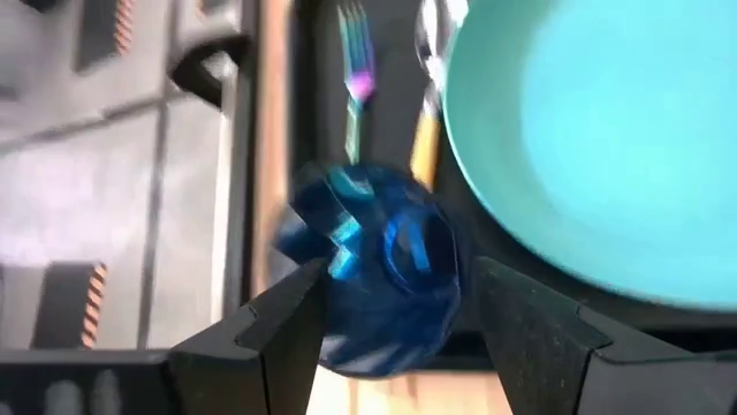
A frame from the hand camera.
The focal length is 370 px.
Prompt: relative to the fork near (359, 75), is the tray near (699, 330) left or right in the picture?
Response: right

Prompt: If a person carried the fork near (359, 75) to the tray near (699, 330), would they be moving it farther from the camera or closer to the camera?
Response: closer

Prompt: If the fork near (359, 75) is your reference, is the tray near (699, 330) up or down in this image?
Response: down

